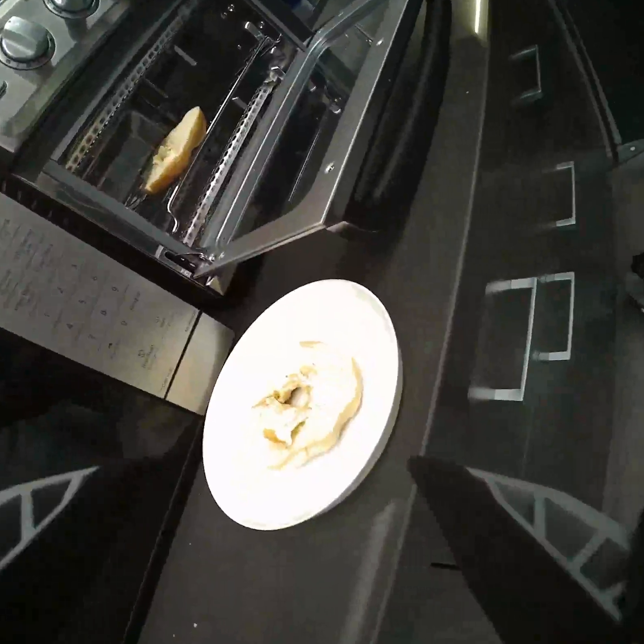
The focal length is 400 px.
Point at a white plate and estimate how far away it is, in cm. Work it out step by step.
Position in the image: (335, 311)
Edge pixels: (246, 526), (361, 286)
Apparent size = √((361 - 246)² + (526 - 286)²) = 266 px
Actual size ≈ 17.7 cm
Depth = focal length · actual size / apparent size = 400 · 17.7 / 266 = 26.6 cm
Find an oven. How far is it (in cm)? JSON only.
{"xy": [92, 58], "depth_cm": 30.8}
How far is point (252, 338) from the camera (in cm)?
34.3
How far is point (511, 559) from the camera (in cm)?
6.9
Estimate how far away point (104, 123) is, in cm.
32.8
